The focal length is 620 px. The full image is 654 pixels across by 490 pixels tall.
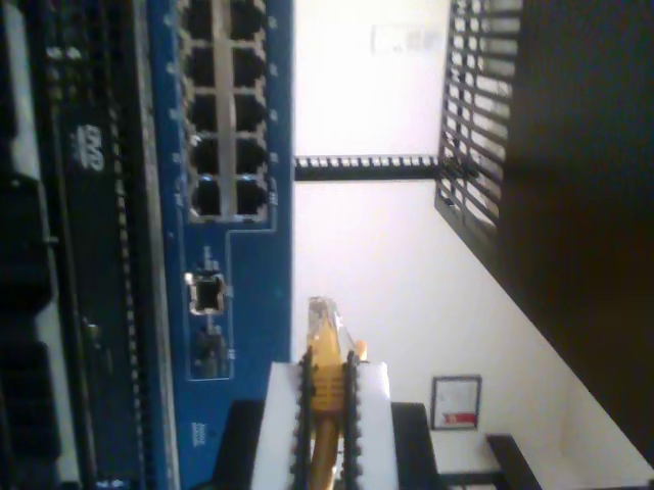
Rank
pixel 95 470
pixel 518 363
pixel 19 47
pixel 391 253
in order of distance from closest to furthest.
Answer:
pixel 19 47 < pixel 95 470 < pixel 391 253 < pixel 518 363

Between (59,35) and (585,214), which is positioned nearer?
(59,35)

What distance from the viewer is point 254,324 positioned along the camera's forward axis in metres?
0.217

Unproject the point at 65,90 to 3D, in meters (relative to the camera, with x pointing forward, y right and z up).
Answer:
(0.176, -0.075, 0.043)

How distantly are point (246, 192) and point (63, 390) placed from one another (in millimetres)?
90

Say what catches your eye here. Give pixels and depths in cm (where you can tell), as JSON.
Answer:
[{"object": "lone port", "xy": [208, 292], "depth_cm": 21.2}, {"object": "yellow-orange cable", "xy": [327, 372]}, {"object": "port block", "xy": [230, 112], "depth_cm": 19.3}]

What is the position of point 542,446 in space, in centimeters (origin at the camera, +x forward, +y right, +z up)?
(493.4, 163.2, -160.6)

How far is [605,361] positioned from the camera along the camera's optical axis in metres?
0.303

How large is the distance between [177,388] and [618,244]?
0.207m

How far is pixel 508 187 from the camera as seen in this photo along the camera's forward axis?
1.393 ft

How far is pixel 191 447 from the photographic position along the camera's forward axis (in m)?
0.231

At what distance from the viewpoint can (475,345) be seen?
14.208 ft

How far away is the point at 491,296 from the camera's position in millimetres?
4140

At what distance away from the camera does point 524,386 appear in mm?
4604

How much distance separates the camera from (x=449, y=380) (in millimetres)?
4518

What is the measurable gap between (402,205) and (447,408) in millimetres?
1794

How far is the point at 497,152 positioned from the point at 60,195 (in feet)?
1.089

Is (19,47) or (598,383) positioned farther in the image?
(598,383)
